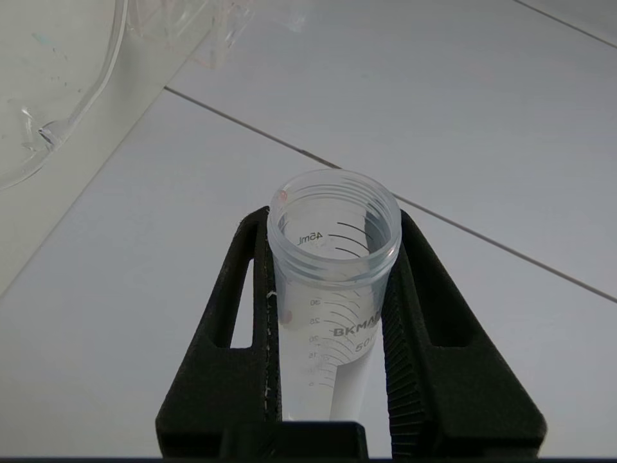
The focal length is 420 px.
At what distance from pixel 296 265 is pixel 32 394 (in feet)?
0.85

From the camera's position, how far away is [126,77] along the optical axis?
33.8 cm

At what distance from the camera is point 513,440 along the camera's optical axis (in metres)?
0.09

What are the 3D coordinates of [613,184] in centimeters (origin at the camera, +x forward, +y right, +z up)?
(48.8, 34.6, 5.3)

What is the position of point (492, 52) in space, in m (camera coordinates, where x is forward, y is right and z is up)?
(0.543, 0.234, 0.228)

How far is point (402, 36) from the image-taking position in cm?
52.5

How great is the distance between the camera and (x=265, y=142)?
414 mm

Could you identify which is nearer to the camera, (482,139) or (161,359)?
(161,359)

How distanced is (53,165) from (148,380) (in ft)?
0.56

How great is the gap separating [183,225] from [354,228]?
225mm

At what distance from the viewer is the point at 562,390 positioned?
1.249 ft

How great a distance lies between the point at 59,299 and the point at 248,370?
26.9 centimetres

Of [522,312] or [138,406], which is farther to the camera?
[522,312]

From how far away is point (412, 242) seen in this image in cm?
14.8

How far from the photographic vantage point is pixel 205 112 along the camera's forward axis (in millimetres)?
412

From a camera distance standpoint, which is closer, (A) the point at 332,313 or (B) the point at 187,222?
(A) the point at 332,313

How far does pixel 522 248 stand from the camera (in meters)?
0.43

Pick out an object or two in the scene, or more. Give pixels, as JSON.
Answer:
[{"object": "empty clear test tube", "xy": [327, 283]}]
